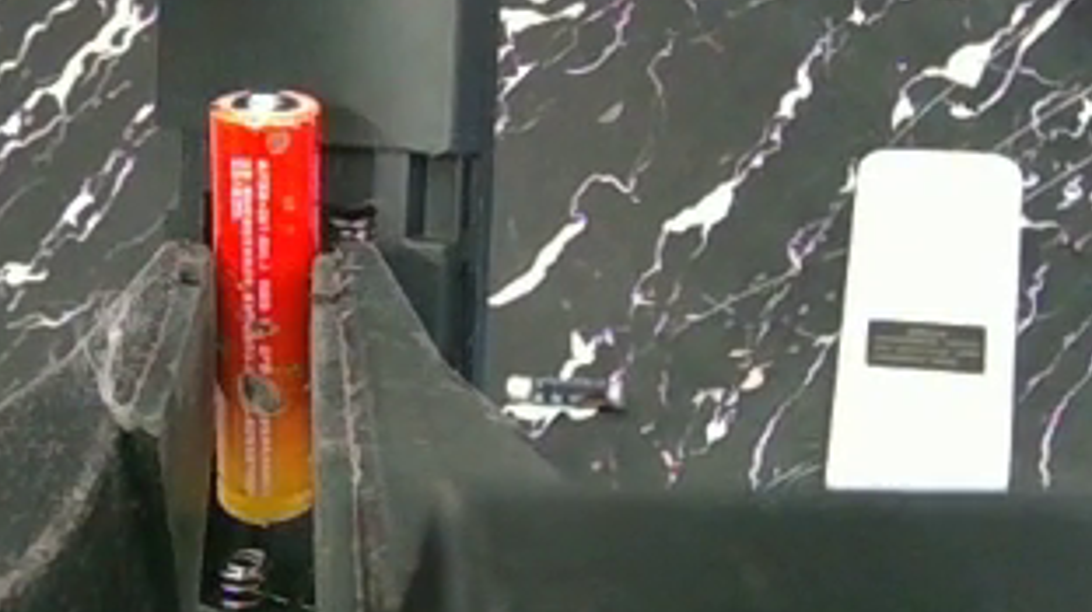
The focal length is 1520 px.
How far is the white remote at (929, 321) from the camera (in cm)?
47.2
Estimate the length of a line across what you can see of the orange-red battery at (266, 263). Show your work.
True size ≈ 4.3 cm
Edges: (266, 92), (266, 522)
Apparent size = 522 - 92 = 430 px
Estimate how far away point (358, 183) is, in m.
0.153
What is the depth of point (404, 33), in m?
0.150
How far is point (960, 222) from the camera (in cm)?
51.1
